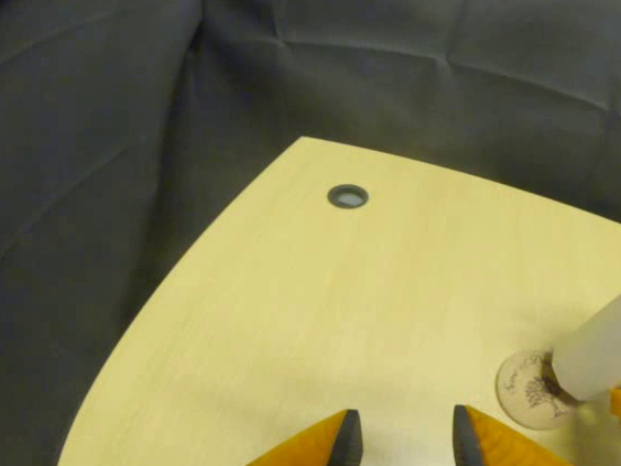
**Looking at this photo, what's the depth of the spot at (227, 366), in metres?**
0.292 meters

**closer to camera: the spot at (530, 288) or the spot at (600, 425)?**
the spot at (600, 425)

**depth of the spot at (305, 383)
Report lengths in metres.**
0.276 meters

